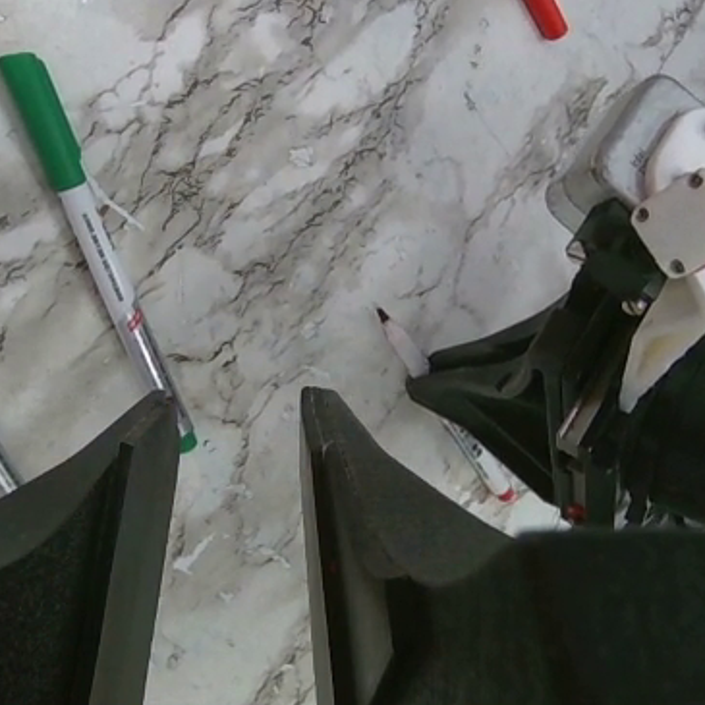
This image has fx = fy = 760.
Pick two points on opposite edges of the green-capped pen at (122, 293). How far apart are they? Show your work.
Real size ~ 14.2 cm
Opposite edges: (16, 55), (191, 448)
Size in pixels = sqrt((191 - 16)**2 + (448 - 55)**2) = 430 px
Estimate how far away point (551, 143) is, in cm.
38.1
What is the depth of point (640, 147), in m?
0.181
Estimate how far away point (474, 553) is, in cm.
7.1
